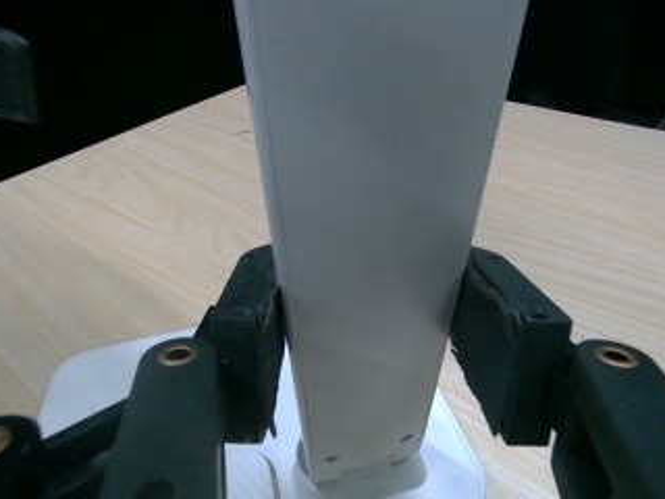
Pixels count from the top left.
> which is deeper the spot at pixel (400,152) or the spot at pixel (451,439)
My answer is the spot at pixel (451,439).
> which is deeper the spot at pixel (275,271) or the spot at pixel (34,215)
My answer is the spot at pixel (34,215).
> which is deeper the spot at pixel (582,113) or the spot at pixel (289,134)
My answer is the spot at pixel (582,113).
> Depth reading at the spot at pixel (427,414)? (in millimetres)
About 121 mm.
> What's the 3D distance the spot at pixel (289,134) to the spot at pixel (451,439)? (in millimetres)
Best guess: 162 mm.
